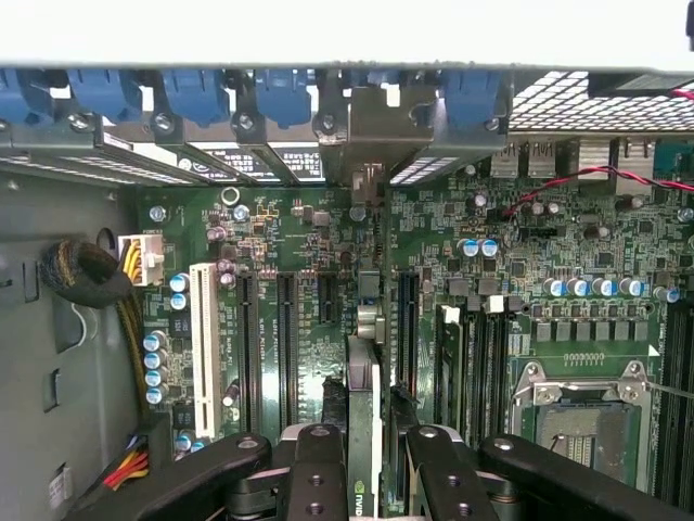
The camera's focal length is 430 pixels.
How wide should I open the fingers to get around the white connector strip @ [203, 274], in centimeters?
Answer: 1.3cm.
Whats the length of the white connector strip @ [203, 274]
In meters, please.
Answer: 0.086m.
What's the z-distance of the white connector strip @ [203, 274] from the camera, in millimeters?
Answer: 203mm.
